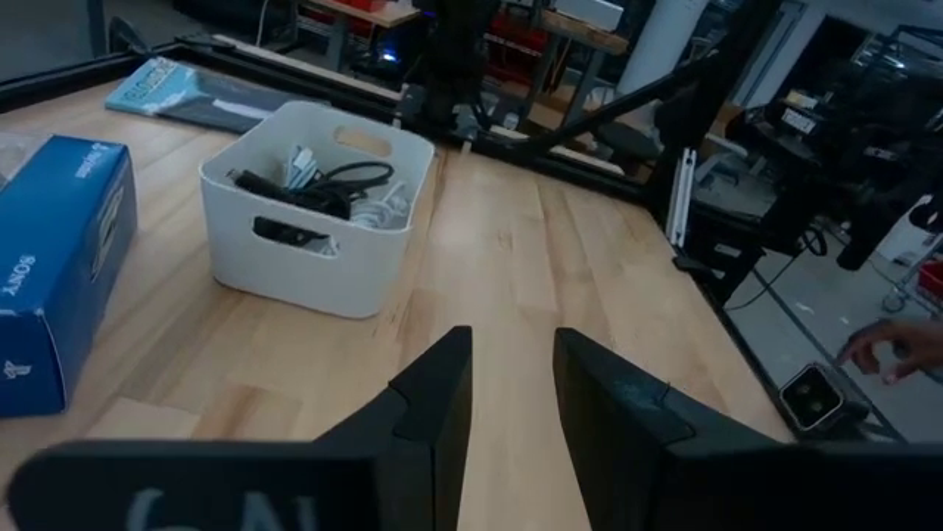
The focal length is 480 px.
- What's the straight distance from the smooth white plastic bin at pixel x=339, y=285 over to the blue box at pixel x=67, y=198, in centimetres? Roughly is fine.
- Straight line: 15 centimetres.
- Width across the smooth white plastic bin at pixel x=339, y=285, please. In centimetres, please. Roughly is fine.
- Probably around 13 centimetres.
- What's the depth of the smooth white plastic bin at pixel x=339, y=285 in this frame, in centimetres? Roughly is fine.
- Maybe 31 centimetres.
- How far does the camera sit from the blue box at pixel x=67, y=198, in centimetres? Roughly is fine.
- Its depth is about 25 centimetres.
